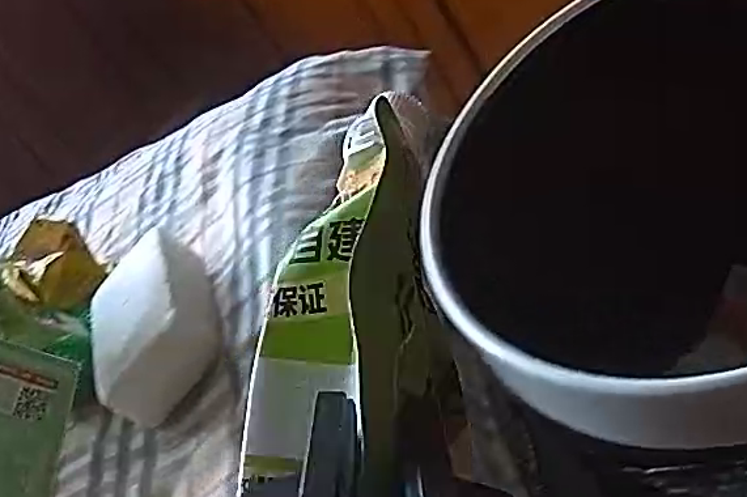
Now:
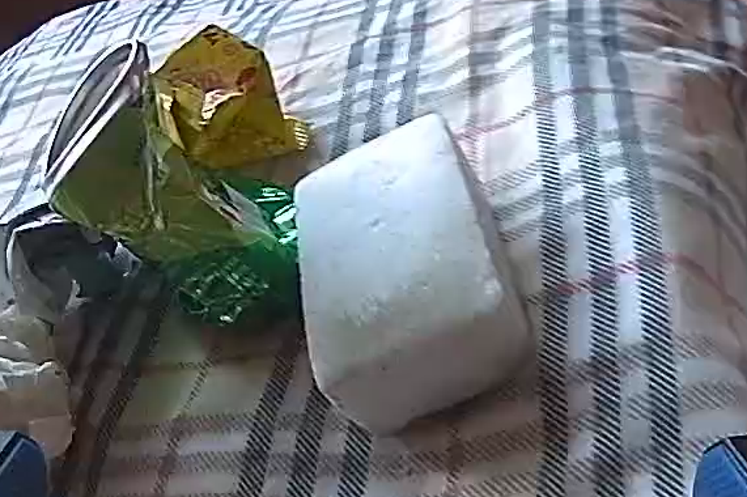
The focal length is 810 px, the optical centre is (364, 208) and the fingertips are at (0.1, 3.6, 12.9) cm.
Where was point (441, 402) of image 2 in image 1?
[178, 394]
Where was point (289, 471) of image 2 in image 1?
[115, 466]
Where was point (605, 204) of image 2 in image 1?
[257, 245]
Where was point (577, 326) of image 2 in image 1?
[243, 323]
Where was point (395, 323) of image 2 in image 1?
[128, 353]
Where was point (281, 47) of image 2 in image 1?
[103, 212]
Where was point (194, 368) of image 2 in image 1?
[68, 429]
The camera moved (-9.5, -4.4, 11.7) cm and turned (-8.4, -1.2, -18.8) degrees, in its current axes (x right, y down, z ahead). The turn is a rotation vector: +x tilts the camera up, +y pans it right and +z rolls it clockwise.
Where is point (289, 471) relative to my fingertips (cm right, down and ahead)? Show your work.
Match in image 1: (115, 466)
Lens distortion: significant, but it mostly cancels in the depth
Corrected for the turn = (115, 466) rotated by (8.4, 1.2, 18.8) degrees = (91, 254)
Parallax in y = 254 - 471 = -217 px
Pixels from centre = 254 - 208 = 46 px
Depth = (focal length · move down - pixels from centre · move ahead) / parallax = (810 · (-4.4) - 46 · 11.7) / (-217) = (-3564 - 538.2) / (-217) = -4102.2 / (-217) = 18.9 cm
Right of the camera ≈ -1.8 cm
Down from the camera ≈ 6.4 cm
From the fingertips = (right, down, depth) - fingertips = (-1.8, 6.4, 18.9) - (0.1, 3.6, 12.9) = (-1.9, 2.8, 6.0) cm
Between the fingers? no
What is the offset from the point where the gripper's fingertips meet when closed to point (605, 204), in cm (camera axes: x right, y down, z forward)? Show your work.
Match in image 1: (257, 245)
Lens distortion: small
Corrected for the turn = (257, 245) rotated by (8.4, 1.2, 18.8) degrees = (286, 94)
Parallax in x = 286 - 605 = -319 px
Pixels from centre = 286 - 364 = -78 px
Depth = (focal length · move right - pixels from centre · move ahead) / parallax = (810 · (-9.5) - (-78) · 11.7) / (-319) = (-7695 - (-912.6)) / (-319) = -6782.4 / (-319) = 21.3 cm
Right of the camera ≈ 6.5 cm
Down from the camera ≈ -0.1 cm
From the fingertips = (right, down, depth) - fingertips = (6.5, -0.1, 21.3) - (0.1, 3.6, 12.9) = (6.4, -3.7, 8.4) cm
Between the fingers? no
